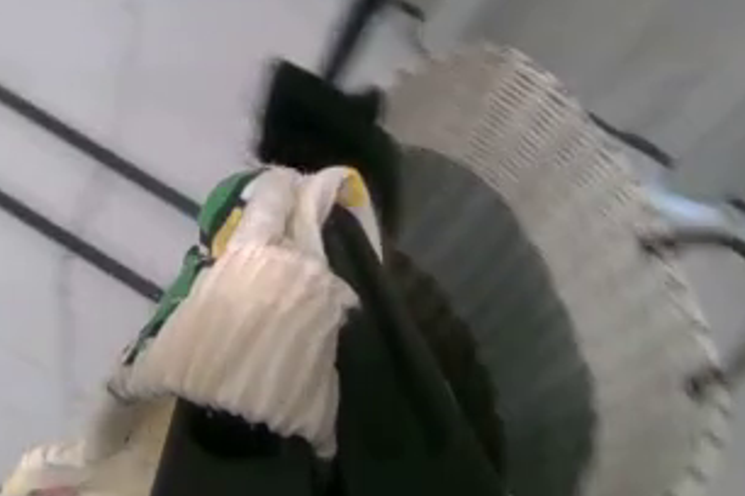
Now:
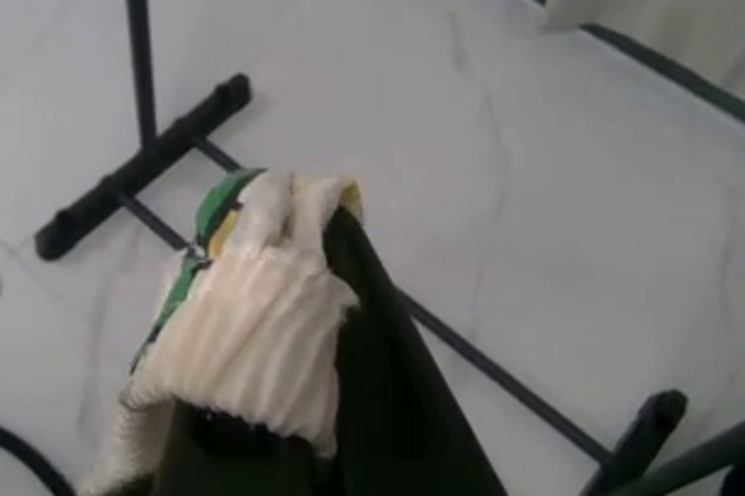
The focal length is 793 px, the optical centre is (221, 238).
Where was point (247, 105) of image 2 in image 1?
out of view
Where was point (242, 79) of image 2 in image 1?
out of view
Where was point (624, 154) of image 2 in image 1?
out of view
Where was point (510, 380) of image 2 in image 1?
[150, 183]
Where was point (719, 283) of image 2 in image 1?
hidden
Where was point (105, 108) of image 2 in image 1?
out of view
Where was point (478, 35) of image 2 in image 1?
out of view
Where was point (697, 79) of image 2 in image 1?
out of view
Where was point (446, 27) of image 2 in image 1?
out of view
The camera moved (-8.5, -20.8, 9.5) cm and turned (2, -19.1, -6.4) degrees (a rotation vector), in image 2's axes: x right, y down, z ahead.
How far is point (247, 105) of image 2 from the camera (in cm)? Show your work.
Same point in image 1: out of view, so can't triangulate
Depth by eye ≈ 121.0 cm
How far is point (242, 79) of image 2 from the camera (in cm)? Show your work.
Same point in image 1: out of view, so can't triangulate
Depth by eye ≈ 118.0 cm
